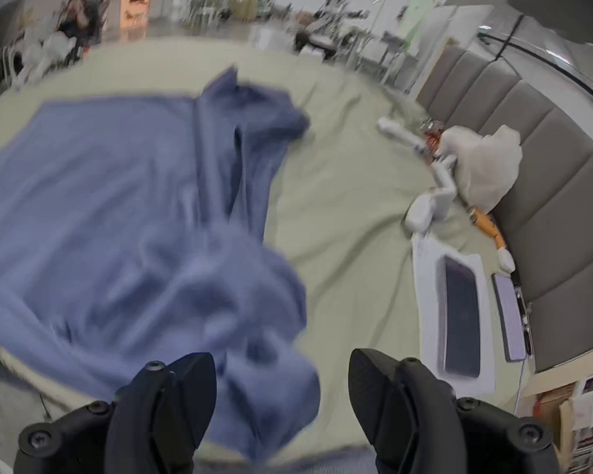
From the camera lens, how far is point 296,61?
0.674 meters

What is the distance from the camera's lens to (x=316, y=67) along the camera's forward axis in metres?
0.687

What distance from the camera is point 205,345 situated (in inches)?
5.87

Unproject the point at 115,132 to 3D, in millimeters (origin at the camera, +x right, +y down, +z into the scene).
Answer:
(-269, -165, 253)

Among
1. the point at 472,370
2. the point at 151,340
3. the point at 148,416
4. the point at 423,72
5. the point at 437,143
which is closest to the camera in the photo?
the point at 148,416

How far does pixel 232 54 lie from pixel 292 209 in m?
0.699

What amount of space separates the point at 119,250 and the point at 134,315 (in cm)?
6.7

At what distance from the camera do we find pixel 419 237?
0.972 ft

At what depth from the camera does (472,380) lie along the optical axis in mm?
192

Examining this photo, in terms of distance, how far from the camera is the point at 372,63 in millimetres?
3709

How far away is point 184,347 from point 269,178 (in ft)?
0.657

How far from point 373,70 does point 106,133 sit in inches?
192.39

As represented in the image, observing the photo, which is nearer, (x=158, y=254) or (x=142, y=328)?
(x=142, y=328)

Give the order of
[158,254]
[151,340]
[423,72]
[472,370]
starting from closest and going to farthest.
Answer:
[151,340]
[158,254]
[472,370]
[423,72]

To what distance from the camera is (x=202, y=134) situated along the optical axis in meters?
0.273

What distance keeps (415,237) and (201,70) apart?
0.596 meters

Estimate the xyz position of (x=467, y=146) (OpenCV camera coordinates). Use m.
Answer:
(0.365, -0.200, 0.383)

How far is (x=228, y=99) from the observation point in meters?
0.335

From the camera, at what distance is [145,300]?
15.3 cm

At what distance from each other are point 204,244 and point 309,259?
0.102m

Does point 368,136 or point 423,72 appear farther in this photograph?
point 423,72

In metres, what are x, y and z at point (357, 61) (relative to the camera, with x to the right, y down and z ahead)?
(1.111, -3.131, 3.257)

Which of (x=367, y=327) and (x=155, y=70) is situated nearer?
(x=367, y=327)
